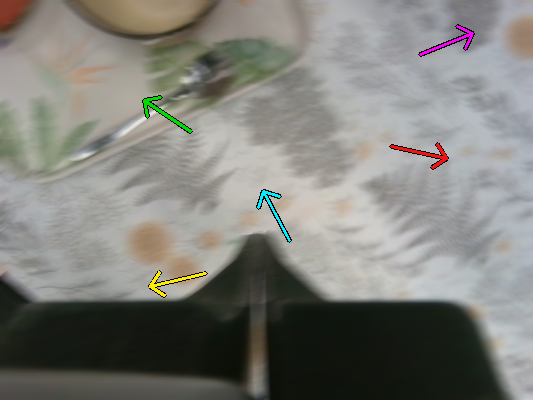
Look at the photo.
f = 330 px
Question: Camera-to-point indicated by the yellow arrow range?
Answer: About 31.5 cm

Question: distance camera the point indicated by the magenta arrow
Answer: About 32.5 cm

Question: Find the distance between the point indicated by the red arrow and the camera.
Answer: About 33.1 cm

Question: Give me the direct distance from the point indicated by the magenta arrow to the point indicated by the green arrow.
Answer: About 32.8 cm

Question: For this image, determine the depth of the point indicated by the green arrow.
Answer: About 29.8 cm

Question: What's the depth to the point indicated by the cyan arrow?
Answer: About 31.8 cm

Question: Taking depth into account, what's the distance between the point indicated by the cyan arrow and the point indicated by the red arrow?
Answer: About 19.0 cm

